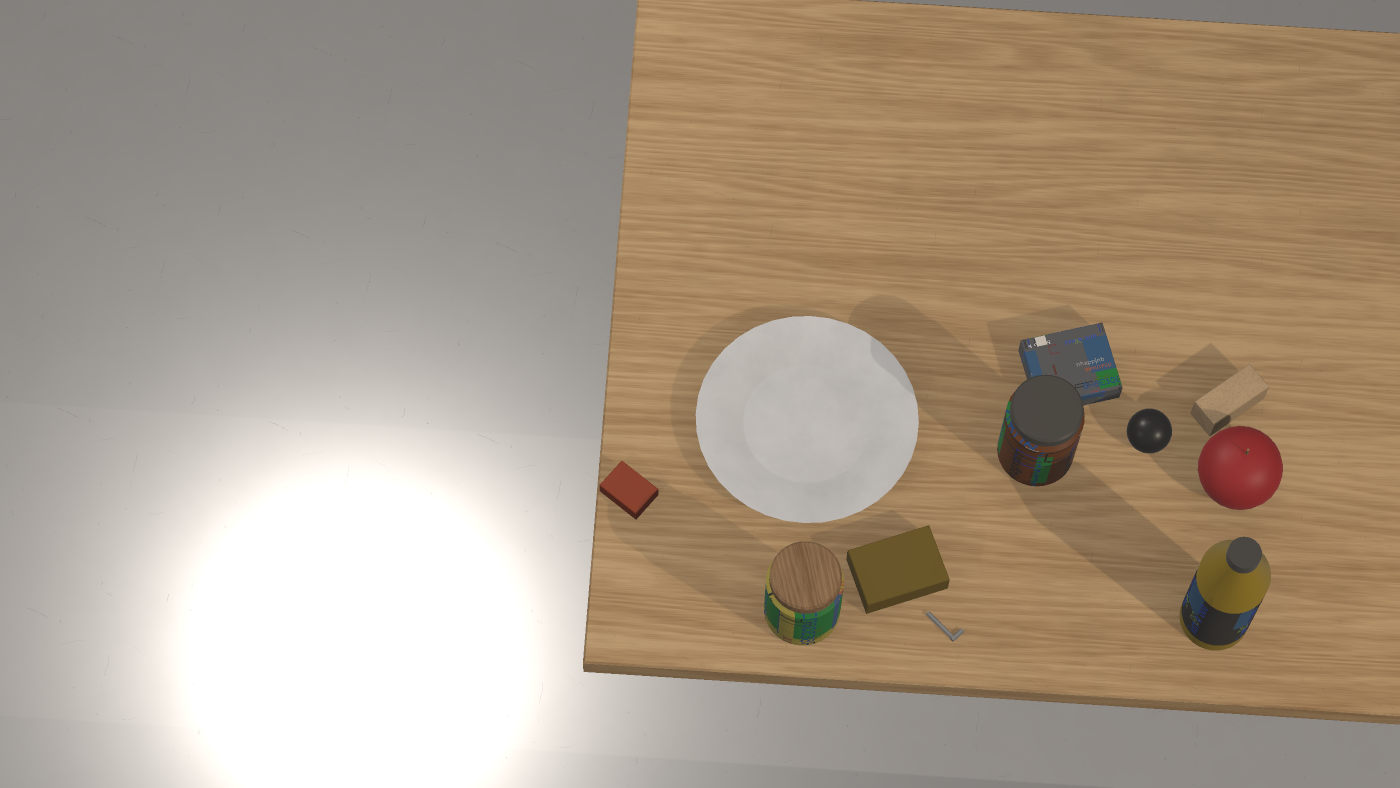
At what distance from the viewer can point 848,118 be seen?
325.8cm

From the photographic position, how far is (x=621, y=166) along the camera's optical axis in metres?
4.092

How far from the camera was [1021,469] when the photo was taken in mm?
3076

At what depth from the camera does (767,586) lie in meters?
2.982

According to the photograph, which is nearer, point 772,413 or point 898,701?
point 772,413

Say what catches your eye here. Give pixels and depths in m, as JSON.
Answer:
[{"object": "box", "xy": [1075, 361], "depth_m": 3.131}, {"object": "plate", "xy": [807, 419], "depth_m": 3.131}]

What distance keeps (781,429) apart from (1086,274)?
0.341m

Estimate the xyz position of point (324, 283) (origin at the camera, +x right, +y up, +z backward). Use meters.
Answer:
(-0.460, 0.136, -4.028)

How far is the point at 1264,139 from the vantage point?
325.2cm

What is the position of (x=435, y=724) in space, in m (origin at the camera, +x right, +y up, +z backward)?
(-0.307, -0.384, -3.816)

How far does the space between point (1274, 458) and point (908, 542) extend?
0.349 m

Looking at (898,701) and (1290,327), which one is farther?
(898,701)

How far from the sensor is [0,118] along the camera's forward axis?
4111 mm

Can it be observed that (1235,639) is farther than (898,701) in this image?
No

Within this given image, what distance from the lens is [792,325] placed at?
3.155 metres

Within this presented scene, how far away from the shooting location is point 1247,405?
3124 millimetres

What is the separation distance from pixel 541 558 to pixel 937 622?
0.934 m

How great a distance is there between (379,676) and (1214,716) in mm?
975
